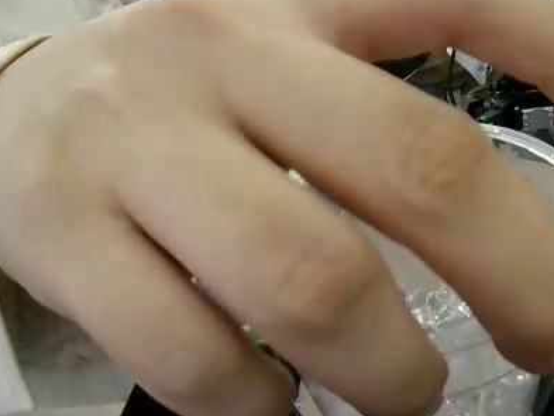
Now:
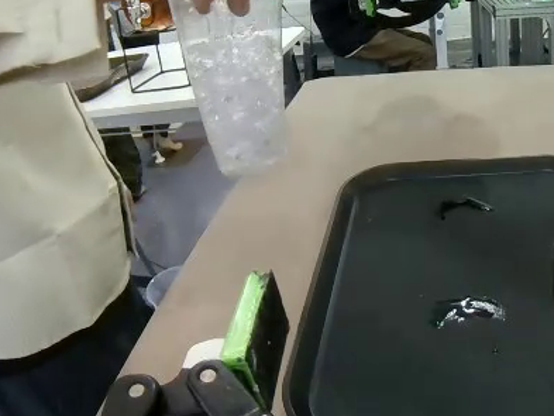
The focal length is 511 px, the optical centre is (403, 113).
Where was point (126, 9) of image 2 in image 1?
hidden
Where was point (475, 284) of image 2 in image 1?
out of view
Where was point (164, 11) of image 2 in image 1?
hidden
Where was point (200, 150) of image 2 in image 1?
hidden
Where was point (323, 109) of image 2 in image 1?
hidden
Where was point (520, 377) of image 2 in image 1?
out of view
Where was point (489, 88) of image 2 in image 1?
out of view
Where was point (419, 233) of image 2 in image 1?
out of view
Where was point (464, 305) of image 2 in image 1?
out of view
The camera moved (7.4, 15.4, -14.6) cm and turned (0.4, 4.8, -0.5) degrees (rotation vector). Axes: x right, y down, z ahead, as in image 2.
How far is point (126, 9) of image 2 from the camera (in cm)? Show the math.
Same point in image 1: hidden, so can't triangulate
Estimated depth ≈ 84.2 cm
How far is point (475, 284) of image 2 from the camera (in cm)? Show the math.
Same point in image 1: out of view, so can't triangulate
Estimated depth ≈ 37.1 cm
